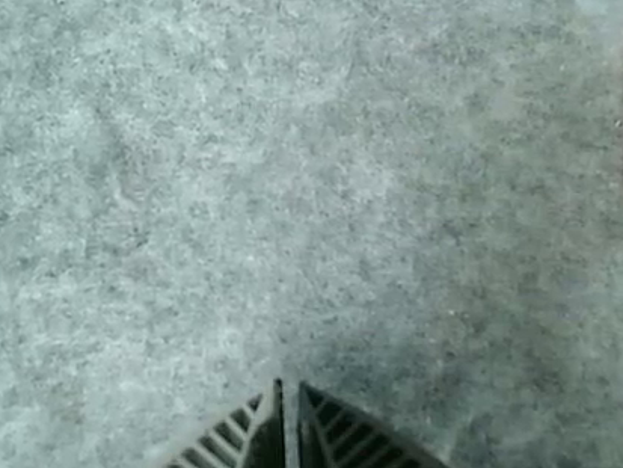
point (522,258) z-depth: 142 millimetres
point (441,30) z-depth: 159 millimetres
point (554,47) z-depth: 155 millimetres
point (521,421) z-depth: 133 millimetres
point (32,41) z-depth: 166 millimetres
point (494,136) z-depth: 150 millimetres
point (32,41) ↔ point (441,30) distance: 95 millimetres
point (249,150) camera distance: 154 millimetres
